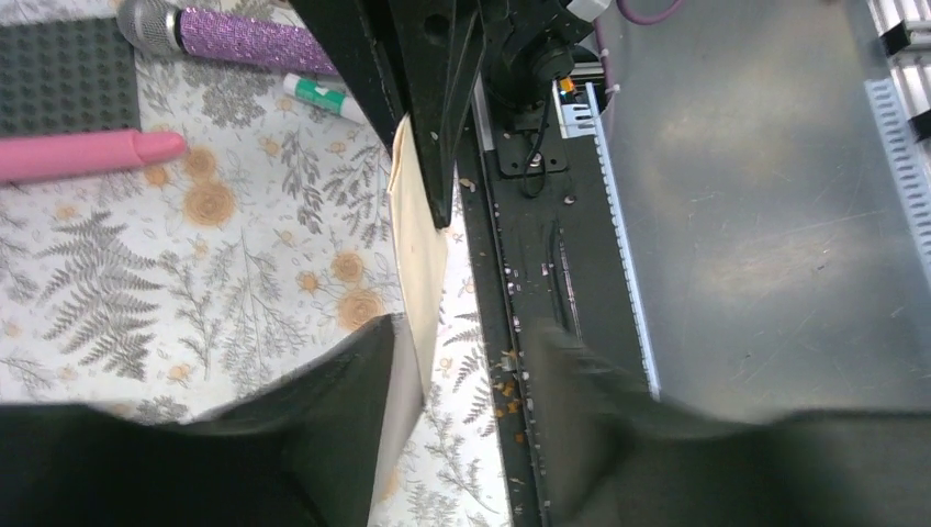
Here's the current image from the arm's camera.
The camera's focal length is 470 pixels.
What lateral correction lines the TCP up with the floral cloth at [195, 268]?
Left by 24.3 centimeters

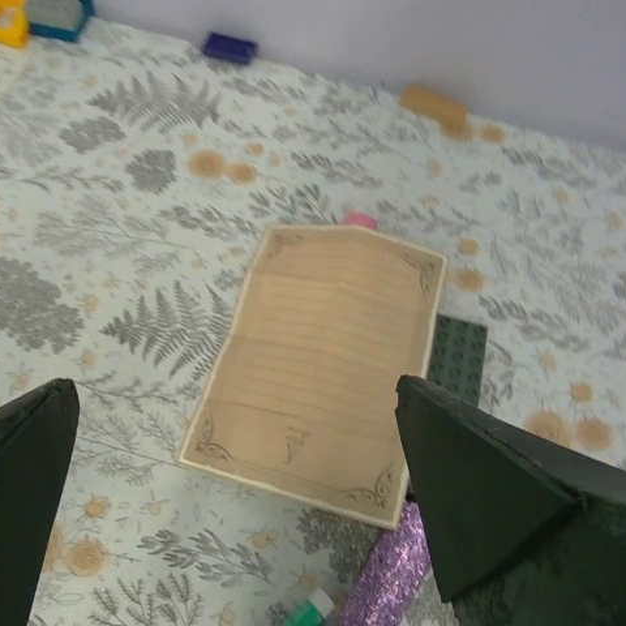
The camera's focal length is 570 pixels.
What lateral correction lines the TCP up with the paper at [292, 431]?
Right by 4.5 centimeters

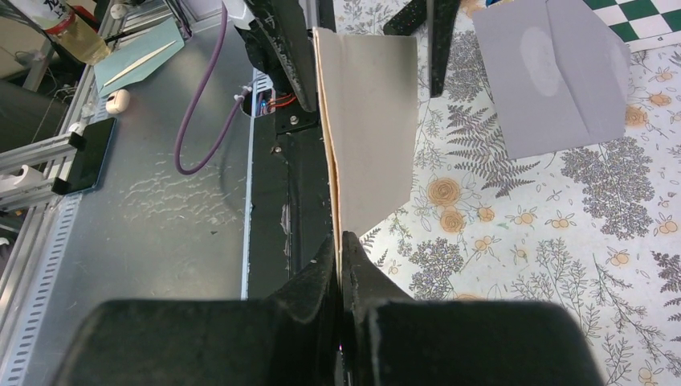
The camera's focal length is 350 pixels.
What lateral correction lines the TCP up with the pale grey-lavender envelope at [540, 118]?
Right by 24.5 centimeters

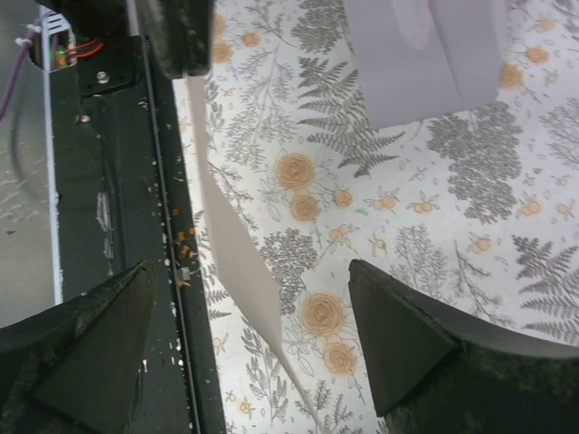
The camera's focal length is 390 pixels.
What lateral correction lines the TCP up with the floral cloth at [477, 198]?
Right by 21.6 centimeters

